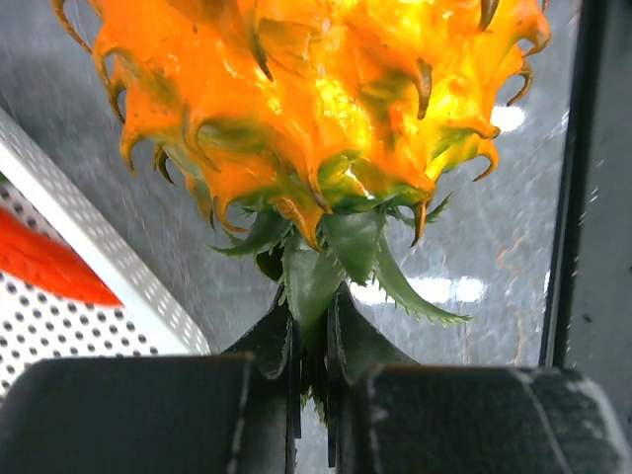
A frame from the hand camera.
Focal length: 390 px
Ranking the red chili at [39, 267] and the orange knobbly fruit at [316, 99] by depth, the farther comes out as the red chili.
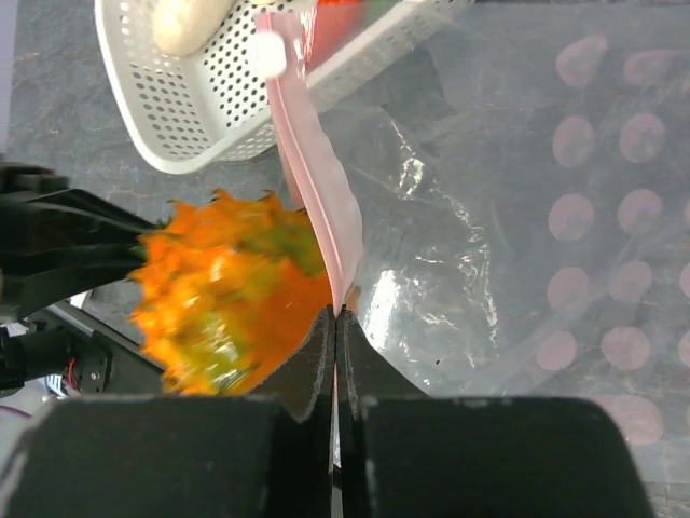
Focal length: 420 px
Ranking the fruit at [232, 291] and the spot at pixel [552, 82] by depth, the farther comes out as the spot at pixel [552, 82].
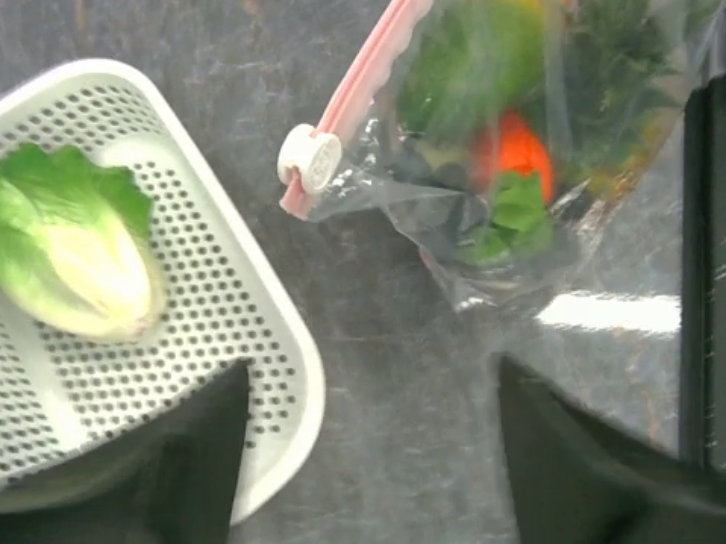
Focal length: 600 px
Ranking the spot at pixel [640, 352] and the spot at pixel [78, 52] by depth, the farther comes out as the spot at pixel [78, 52].
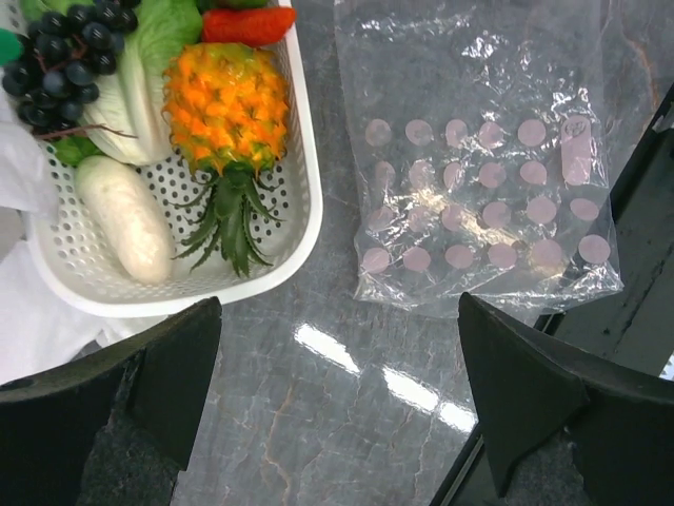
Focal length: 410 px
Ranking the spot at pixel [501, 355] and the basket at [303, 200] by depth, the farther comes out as the basket at [303, 200].
